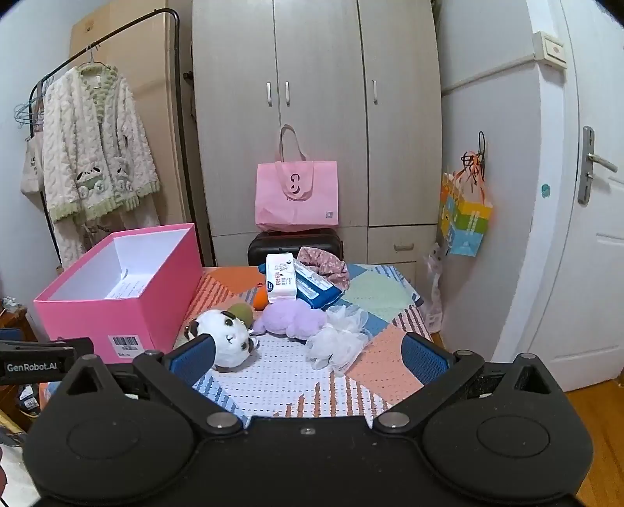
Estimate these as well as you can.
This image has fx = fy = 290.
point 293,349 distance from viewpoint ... 36.8 centimetres
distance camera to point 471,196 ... 80.4 centimetres
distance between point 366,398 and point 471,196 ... 79.2 centimetres
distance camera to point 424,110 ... 101.6 centimetres
